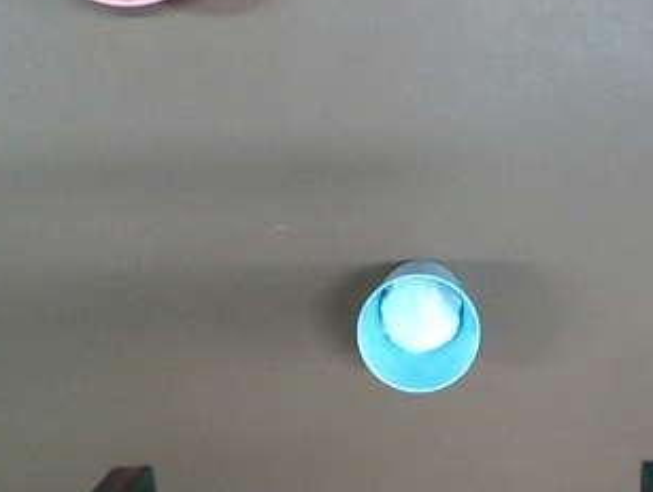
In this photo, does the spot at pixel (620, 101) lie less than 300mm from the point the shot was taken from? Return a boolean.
False

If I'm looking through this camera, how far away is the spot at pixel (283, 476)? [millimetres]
638mm.

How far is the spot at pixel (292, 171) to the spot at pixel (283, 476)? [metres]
0.228m.

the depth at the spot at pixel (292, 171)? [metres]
0.587m.

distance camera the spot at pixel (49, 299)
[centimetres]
63.4cm.

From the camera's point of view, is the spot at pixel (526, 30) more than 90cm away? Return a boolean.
False

